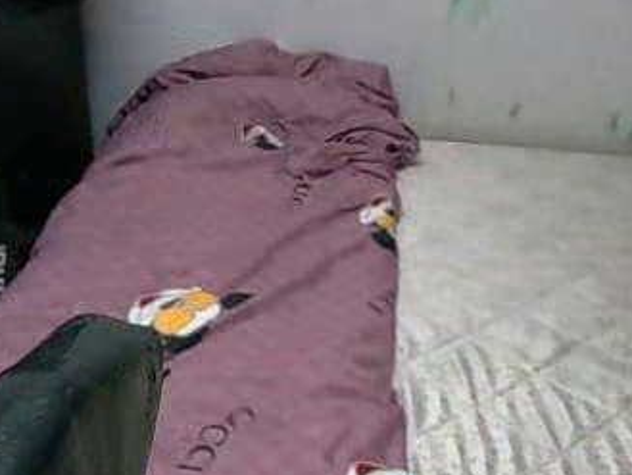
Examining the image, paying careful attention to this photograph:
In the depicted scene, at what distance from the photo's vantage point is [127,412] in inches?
3.60

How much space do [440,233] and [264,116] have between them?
1.162ft

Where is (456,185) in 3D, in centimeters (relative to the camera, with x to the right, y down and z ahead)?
(21.9, -7.9, 121.4)

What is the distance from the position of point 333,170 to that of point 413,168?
7.38 inches

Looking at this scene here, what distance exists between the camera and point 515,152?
1366mm

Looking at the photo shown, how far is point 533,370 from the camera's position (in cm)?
77.9

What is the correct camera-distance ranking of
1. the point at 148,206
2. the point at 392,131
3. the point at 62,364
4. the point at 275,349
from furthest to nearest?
the point at 392,131 > the point at 148,206 > the point at 275,349 > the point at 62,364

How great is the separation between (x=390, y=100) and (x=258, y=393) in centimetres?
75.9

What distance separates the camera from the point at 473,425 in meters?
0.695

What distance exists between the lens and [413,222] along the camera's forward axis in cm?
108.2

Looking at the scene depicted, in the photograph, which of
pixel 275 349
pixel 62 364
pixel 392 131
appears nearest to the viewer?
pixel 62 364

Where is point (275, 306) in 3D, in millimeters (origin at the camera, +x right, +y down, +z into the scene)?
(-42, 73, 820)

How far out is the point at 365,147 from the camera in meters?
1.205

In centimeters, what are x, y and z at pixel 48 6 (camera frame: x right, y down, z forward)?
(-35.9, -30.9, 109.7)

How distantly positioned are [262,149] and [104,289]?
1.291 ft

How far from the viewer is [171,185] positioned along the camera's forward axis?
3.468ft

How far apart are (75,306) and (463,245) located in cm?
49.4

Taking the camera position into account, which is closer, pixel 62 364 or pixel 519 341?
pixel 62 364

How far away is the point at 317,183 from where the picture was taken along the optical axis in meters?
1.101

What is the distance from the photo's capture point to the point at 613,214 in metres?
1.146

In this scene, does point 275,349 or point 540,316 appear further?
point 540,316

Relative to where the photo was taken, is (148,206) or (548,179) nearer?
(148,206)
